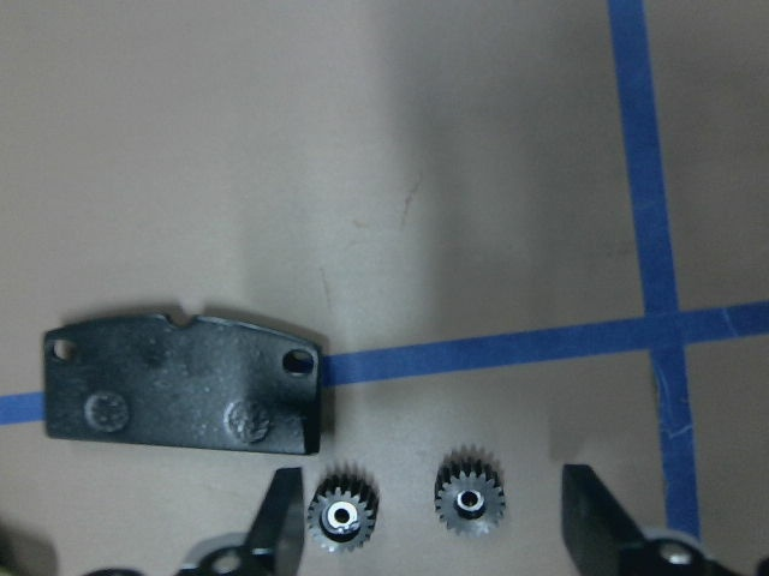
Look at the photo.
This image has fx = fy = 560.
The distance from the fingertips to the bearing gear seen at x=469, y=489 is 2.1 centimeters.
